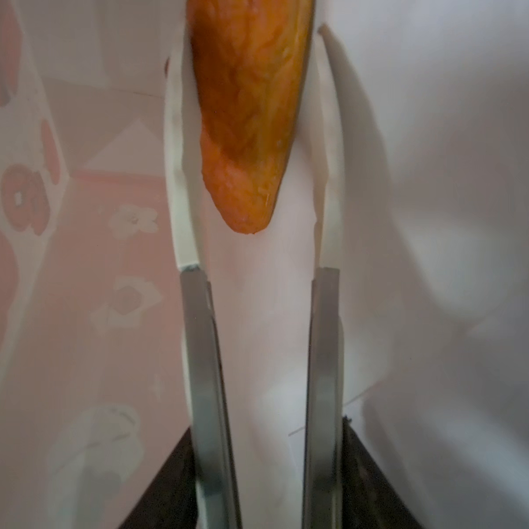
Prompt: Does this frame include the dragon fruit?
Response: no

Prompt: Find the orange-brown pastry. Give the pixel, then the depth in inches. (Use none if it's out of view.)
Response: (250,136), 5.1 inches

